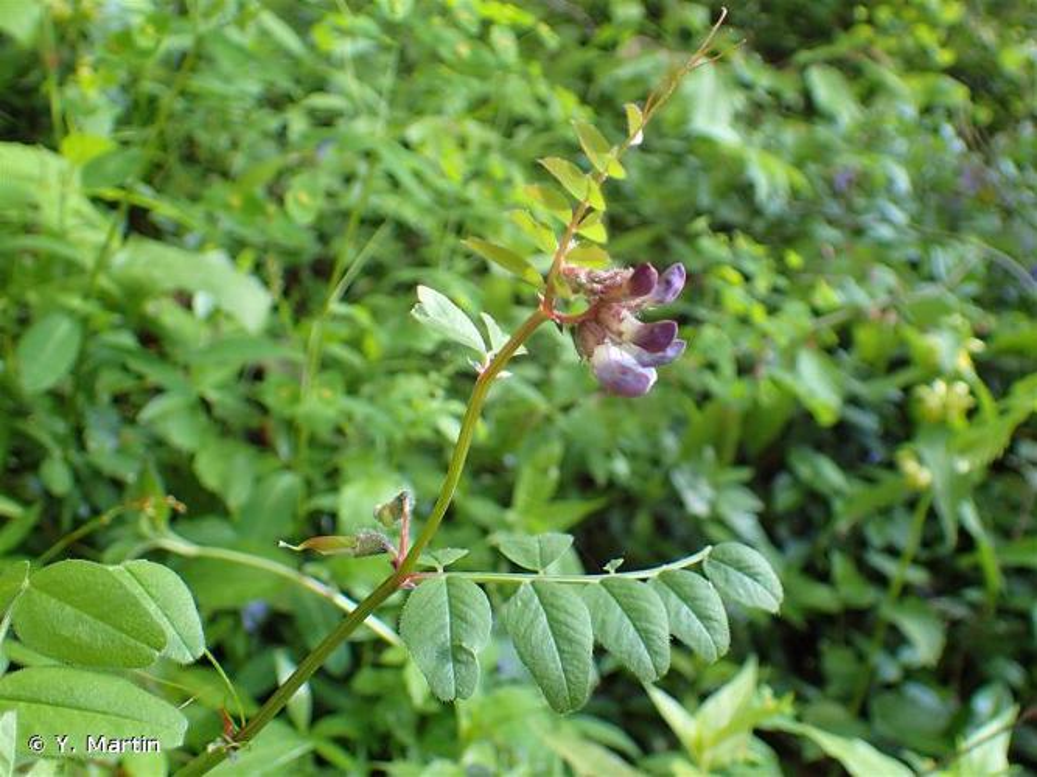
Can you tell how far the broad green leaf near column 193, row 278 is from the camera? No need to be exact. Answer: 46 centimeters.
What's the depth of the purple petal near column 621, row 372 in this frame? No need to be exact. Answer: 24 centimeters.
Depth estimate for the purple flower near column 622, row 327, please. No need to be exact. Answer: 24 centimeters.
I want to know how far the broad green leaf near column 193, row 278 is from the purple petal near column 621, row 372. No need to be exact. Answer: 24 centimeters.
